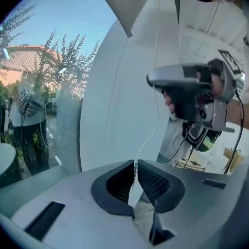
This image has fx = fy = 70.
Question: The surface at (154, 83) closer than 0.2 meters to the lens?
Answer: Yes

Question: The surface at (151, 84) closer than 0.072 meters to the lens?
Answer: No

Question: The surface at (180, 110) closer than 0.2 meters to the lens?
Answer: Yes

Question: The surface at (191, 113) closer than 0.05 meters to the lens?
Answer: No

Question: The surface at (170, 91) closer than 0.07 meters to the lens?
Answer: No

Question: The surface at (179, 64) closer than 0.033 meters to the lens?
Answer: No

